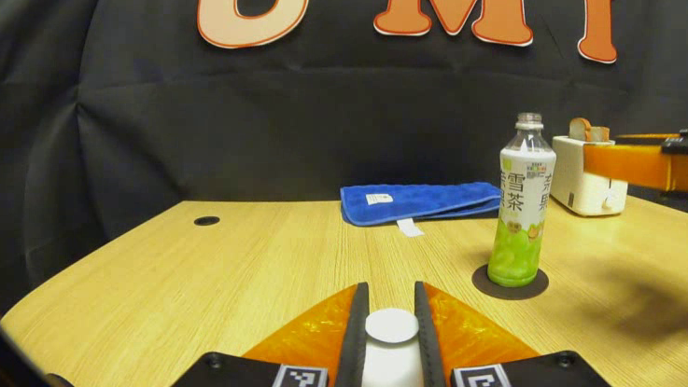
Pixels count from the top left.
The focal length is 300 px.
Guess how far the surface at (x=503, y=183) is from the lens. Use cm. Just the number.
28.1
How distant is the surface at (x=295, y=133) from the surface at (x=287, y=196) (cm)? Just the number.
17.5
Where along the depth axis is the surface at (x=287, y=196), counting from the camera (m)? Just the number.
0.720
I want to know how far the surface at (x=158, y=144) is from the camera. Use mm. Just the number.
646
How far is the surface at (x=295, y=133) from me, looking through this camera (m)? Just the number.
0.652
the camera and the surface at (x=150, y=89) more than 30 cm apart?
Yes.
